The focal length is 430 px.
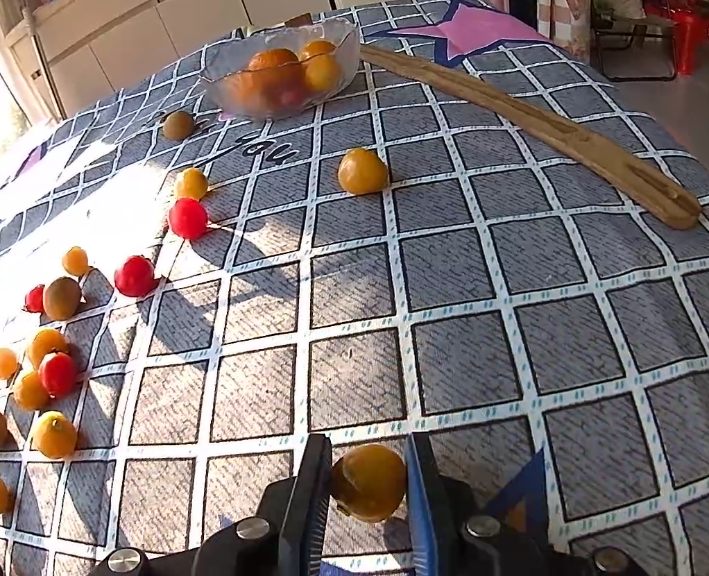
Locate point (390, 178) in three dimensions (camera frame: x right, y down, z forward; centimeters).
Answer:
(1.9, -5.8, 22.0)

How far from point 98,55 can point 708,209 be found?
5.750ft

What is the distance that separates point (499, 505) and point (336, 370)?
0.074m

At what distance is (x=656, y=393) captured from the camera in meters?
0.116

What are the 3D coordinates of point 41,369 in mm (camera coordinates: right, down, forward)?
(-155, 35, 167)

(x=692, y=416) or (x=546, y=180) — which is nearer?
(x=692, y=416)

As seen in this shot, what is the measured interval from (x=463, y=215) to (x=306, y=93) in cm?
16.4

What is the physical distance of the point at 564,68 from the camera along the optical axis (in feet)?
0.867

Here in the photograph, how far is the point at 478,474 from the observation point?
117mm

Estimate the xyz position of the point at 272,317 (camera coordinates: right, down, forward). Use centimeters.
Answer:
(-3.4, 1.2, 17.5)

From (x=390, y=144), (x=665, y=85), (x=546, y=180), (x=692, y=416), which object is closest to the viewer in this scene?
(x=692, y=416)

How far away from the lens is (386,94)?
0.288m

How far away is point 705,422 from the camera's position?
0.337ft

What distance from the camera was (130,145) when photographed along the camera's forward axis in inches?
13.53

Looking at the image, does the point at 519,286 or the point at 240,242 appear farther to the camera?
the point at 240,242

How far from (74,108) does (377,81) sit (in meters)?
1.612

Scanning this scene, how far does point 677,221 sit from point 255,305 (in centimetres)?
19.7

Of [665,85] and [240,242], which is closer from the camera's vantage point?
[240,242]

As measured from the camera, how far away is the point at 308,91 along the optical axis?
0.281m

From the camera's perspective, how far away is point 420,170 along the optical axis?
0.720 feet

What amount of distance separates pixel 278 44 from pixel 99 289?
240mm

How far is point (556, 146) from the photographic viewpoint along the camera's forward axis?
0.674 ft

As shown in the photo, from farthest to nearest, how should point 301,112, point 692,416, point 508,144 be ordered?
1. point 301,112
2. point 508,144
3. point 692,416
